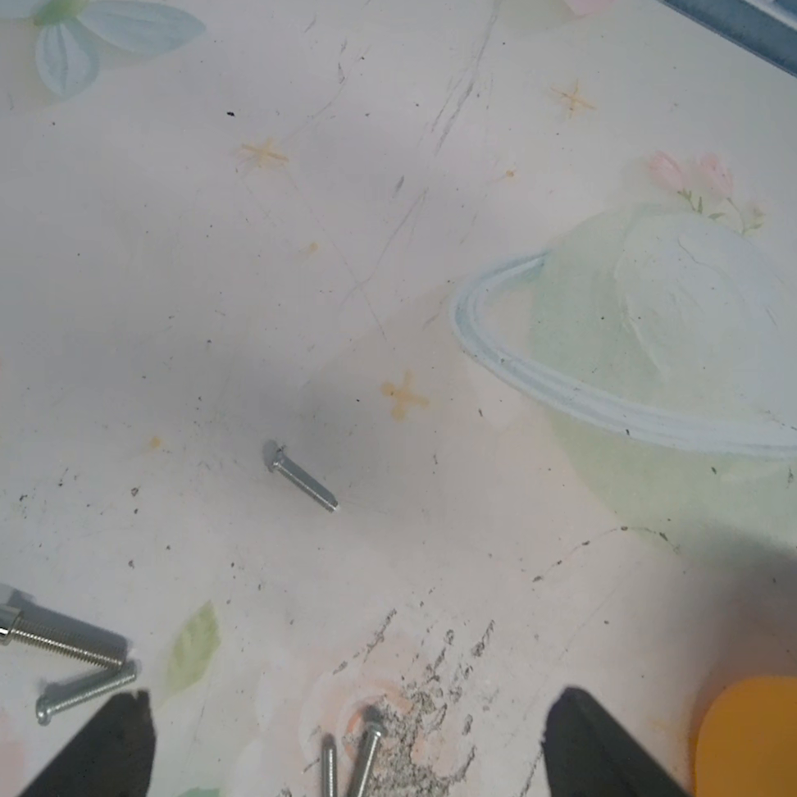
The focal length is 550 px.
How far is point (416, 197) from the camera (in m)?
0.293
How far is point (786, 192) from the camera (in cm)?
35.6
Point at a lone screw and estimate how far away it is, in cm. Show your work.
Location: (300, 475)
Opposite edges: (273, 455), (337, 501)
Size in pixels = sqrt((337 - 273)**2 + (501 - 455)**2) = 79 px
Physical size ~ 3.3 cm
Distance = focal length * physical size / size in pixels = 550 * 3.3 / 79 = 23.0 cm
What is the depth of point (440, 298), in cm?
27.8
